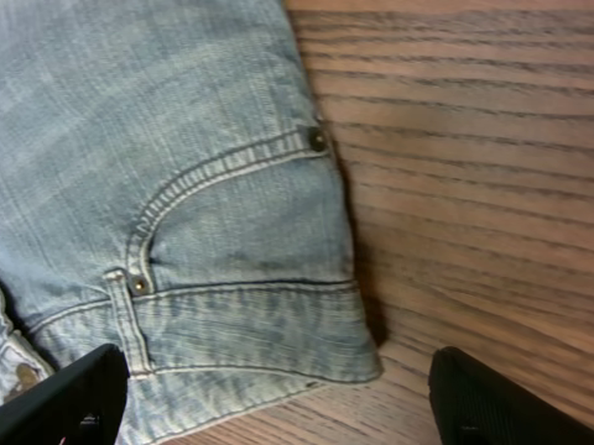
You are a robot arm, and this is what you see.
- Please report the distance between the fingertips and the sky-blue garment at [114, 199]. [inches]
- 4.9 in.
